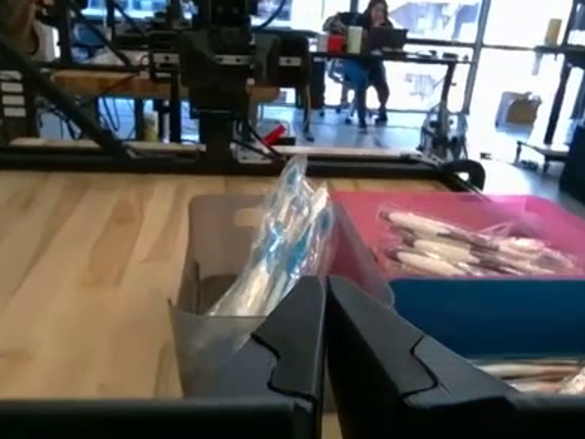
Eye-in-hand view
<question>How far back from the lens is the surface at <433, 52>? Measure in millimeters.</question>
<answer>The surface at <433, 52> sits about 4270 millimeters away.</answer>
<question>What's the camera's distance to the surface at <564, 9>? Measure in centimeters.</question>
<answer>365.5 centimeters.</answer>
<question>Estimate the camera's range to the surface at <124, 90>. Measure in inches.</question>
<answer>64.0 inches.</answer>
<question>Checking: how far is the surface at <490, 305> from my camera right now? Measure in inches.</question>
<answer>14.5 inches or so.</answer>
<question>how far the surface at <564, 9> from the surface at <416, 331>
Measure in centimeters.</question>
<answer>It's about 442.1 centimeters.</answer>
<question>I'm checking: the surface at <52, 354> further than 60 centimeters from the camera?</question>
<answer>No.</answer>
